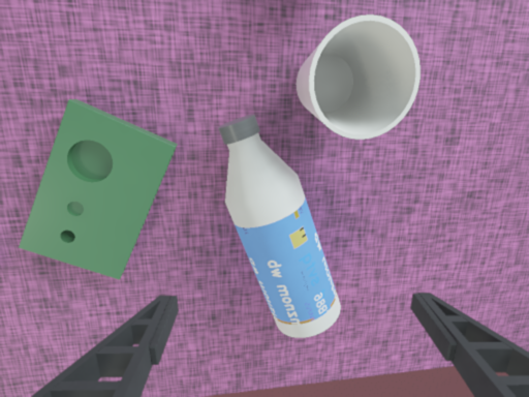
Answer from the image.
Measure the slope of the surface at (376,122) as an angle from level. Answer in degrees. 81 degrees
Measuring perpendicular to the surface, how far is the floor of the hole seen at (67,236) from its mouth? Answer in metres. 0.01 meters
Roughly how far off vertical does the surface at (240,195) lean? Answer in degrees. 43 degrees
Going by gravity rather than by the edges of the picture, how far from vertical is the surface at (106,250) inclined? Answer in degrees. 90 degrees
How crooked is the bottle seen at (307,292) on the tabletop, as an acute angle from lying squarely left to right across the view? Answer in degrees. 70 degrees
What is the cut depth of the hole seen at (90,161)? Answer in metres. 0.01 meters
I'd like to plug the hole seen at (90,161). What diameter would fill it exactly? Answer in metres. 0.03 meters
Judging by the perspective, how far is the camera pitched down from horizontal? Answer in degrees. 71 degrees
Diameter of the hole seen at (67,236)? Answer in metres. 0.01 meters
